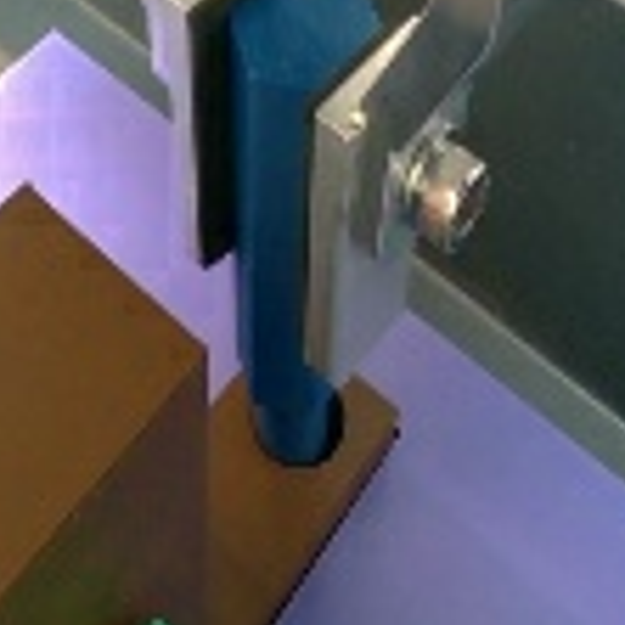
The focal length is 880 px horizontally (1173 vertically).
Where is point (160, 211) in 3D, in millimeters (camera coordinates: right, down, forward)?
(-38, -18, 218)

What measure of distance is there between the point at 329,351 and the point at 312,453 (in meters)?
0.035

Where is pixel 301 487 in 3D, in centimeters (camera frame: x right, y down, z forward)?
(-0.2, 2.6, 17.2)

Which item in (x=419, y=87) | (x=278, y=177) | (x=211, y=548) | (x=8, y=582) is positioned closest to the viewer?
(x=8, y=582)

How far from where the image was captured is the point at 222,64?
0.449 feet

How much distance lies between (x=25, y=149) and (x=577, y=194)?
0.497 ft

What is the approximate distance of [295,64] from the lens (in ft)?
0.427

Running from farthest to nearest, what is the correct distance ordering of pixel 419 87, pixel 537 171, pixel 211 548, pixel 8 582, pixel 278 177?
1. pixel 537 171
2. pixel 211 548
3. pixel 278 177
4. pixel 419 87
5. pixel 8 582

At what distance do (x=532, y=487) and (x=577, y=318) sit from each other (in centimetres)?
9.0

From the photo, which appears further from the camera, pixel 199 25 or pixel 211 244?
pixel 211 244

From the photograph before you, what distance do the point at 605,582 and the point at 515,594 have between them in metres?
0.019

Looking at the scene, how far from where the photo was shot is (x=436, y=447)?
7.51 inches

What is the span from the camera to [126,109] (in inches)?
9.25

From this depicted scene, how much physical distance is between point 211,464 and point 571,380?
141 millimetres

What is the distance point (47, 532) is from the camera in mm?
85

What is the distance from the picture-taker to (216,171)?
14.8 cm

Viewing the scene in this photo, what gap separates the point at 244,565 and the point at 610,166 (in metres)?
0.144

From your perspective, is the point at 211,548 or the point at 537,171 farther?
the point at 537,171

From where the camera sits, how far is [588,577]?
0.179m

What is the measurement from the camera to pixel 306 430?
0.550ft

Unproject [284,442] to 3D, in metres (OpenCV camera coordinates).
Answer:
(-0.006, 0.019, 0.170)

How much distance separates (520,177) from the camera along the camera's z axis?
0.266 metres

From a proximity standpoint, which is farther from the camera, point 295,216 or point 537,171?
point 537,171
